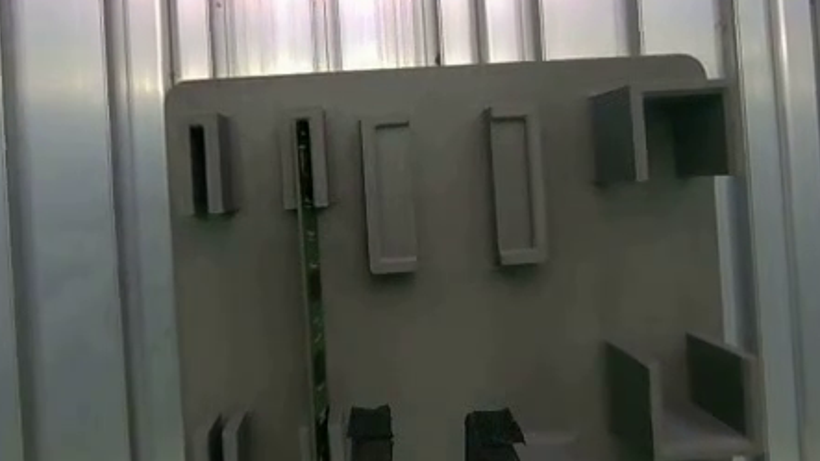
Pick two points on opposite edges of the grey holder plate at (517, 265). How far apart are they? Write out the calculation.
Physical size ≈ 20.3 cm
Edges: (181, 330), (719, 303)
Size in the image = sqrt((719 - 181)^2 + (330 - 303)^2) = 539 px
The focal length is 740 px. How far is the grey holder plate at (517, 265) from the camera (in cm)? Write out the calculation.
Depth = focal length * physical size / size in the image = 740 * 20.3 / 539 = 27.9 cm
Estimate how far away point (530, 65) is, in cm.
27.7
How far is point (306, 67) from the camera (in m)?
0.281
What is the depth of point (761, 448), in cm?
24.0
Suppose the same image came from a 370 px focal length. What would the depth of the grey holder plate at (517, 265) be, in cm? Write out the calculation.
Depth = focal length * physical size / size in the image = 370 * 20.3 / 539 = 13.9 cm
